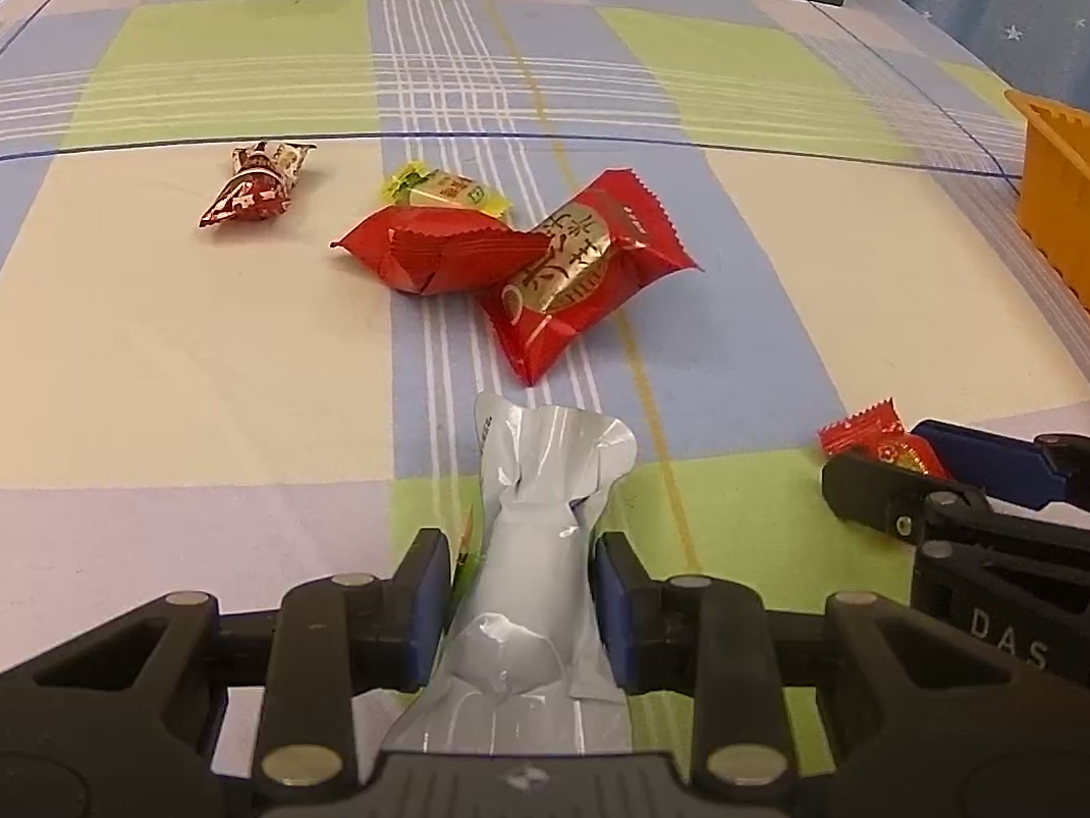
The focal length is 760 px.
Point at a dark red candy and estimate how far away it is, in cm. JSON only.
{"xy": [258, 184], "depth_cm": 25.8}
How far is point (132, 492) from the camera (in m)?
0.18
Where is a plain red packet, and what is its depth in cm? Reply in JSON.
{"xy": [434, 254], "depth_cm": 21.7}
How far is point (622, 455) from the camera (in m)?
0.17
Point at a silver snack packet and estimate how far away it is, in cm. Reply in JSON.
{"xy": [546, 534], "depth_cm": 14.7}
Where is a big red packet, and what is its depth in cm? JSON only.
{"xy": [587, 274], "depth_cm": 22.3}
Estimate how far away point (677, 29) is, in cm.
45.5
